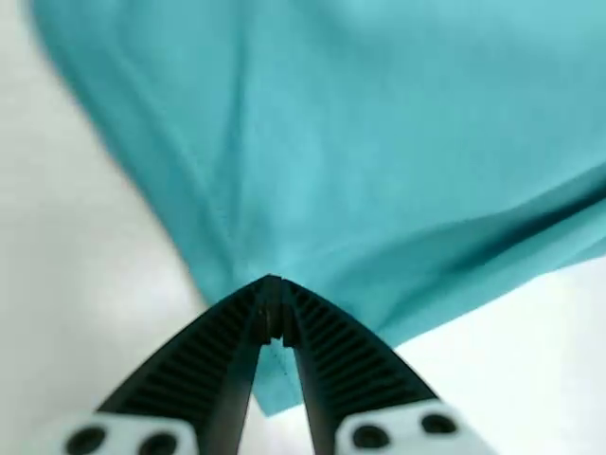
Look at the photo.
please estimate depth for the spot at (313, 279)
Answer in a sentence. The range from the camera to the spot at (313, 279) is 0.146 metres.
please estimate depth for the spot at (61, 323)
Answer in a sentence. The range from the camera to the spot at (61, 323) is 0.169 metres.
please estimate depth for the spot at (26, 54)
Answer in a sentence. The range from the camera to the spot at (26, 54) is 0.127 metres.
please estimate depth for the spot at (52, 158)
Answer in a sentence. The range from the camera to the spot at (52, 158) is 0.142 metres.
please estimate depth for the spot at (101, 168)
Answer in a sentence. The range from the camera to the spot at (101, 168) is 0.143 metres.
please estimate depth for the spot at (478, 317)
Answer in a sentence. The range from the camera to the spot at (478, 317) is 0.164 metres.
